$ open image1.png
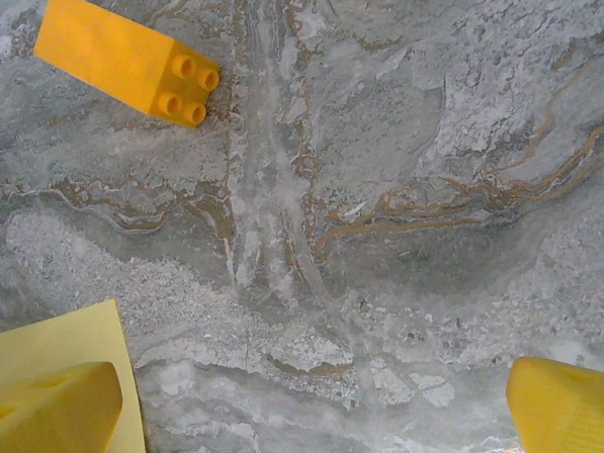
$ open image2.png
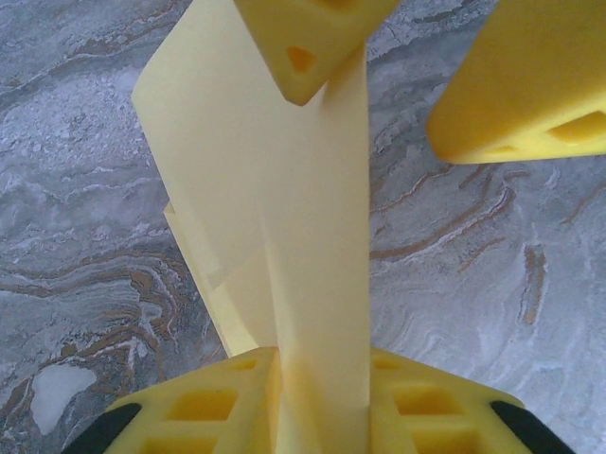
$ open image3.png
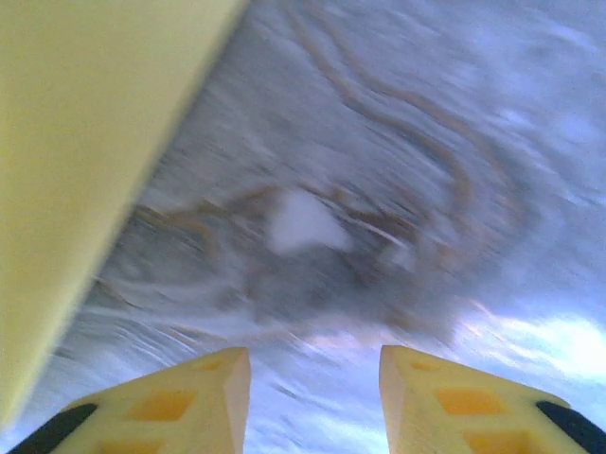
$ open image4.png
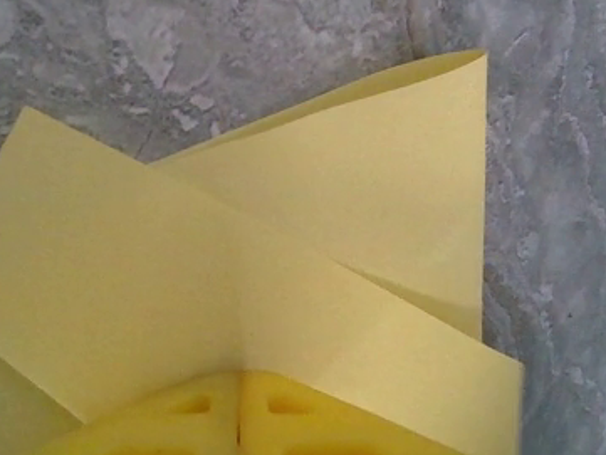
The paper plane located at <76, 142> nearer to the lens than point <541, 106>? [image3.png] No.
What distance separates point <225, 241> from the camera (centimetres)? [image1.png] About 18.5 centimetres.
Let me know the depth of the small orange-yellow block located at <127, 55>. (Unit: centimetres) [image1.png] About 16.3 centimetres.
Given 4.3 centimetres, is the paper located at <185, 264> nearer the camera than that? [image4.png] No.
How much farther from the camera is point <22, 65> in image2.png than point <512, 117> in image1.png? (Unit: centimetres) 4.3 centimetres.
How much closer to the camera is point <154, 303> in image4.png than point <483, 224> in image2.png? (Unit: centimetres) 3.6 centimetres.
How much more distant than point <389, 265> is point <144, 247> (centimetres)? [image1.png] About 4.9 centimetres.
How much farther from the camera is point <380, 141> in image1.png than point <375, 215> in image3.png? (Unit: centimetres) 5.7 centimetres.
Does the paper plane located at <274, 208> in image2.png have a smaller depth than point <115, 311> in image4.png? No.
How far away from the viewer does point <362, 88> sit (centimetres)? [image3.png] About 9.1 centimetres.
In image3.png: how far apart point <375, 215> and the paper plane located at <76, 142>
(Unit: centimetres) About 8.7 centimetres.
